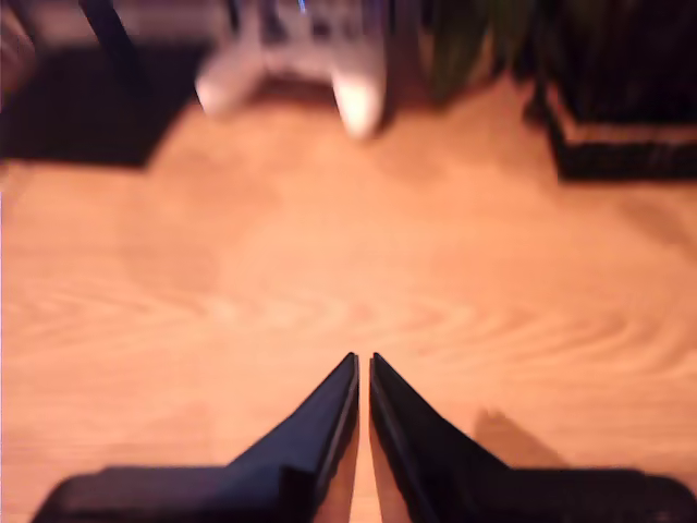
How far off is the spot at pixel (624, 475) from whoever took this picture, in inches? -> 2.2 in
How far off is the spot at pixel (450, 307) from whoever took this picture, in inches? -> 11.1 in
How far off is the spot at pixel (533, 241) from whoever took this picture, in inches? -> 12.0 in
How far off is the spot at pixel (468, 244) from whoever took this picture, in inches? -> 12.2 in
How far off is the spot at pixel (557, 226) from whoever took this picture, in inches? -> 12.2 in
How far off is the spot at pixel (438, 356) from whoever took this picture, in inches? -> 10.4 in
